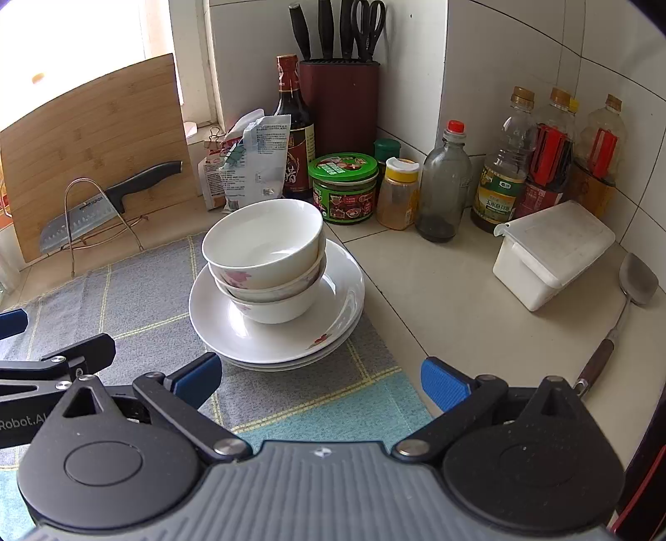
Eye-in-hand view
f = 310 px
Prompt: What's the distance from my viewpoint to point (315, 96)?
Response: roughly 40.9 centimetres

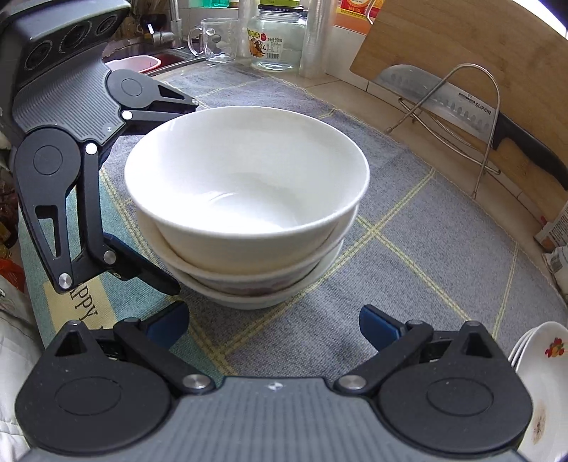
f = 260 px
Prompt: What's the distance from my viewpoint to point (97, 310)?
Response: roughly 15.0 centimetres

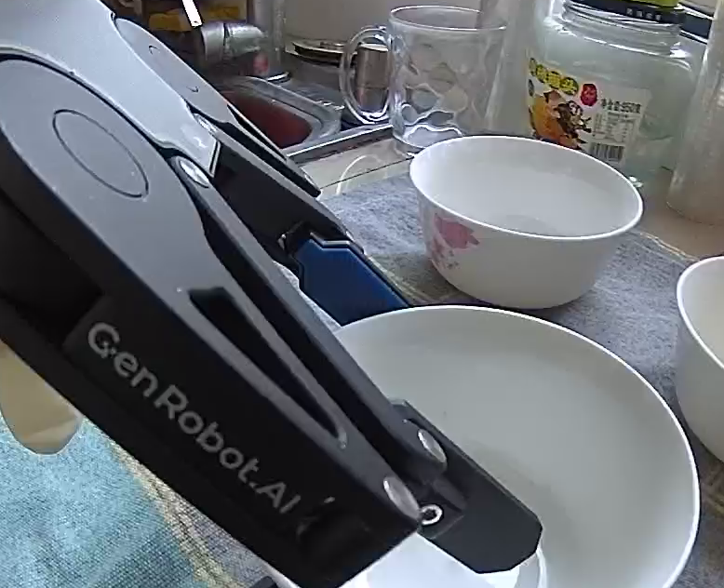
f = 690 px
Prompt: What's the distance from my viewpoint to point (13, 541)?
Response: roughly 20.8 centimetres

